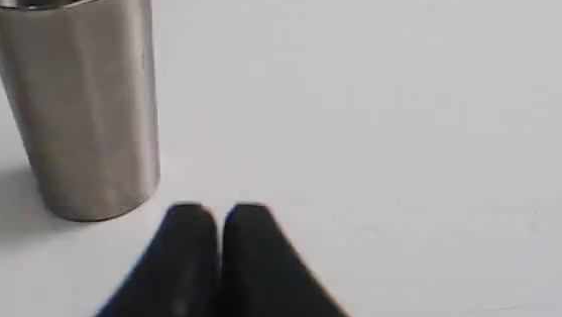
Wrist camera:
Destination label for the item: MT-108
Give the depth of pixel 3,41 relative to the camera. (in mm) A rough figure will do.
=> About 381 mm
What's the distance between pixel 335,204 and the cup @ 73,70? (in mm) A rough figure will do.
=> About 144 mm
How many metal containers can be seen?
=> There is one metal container.
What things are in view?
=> A silvery metal container, a white surface and two dark gripper fingers are in view.
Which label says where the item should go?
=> The item should go to MT-108.
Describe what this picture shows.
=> A silvery metal cup-like container stands on a plain white surface, with the dark tips of a gripper reaching in from the bottom edge.
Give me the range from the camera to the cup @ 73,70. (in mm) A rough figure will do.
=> About 392 mm
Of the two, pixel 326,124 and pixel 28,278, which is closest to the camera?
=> Pixel 28,278
